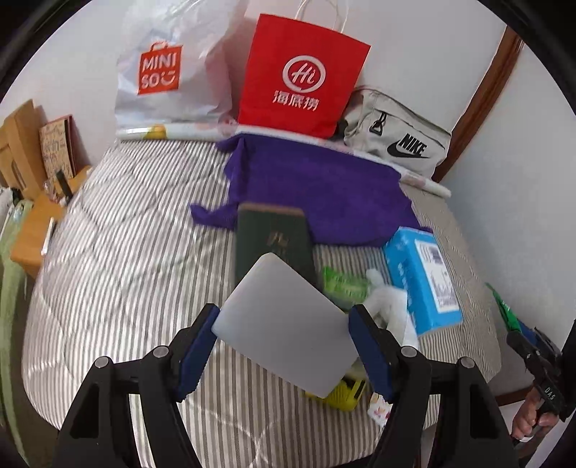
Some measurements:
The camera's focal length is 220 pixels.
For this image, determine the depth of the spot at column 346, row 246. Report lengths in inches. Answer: 13 in
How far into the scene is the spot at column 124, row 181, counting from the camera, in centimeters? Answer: 28 cm
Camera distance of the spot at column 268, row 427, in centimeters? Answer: 17 cm
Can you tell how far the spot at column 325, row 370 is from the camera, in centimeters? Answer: 11 cm
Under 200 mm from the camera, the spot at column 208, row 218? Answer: no
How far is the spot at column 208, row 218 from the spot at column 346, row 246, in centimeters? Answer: 20 cm
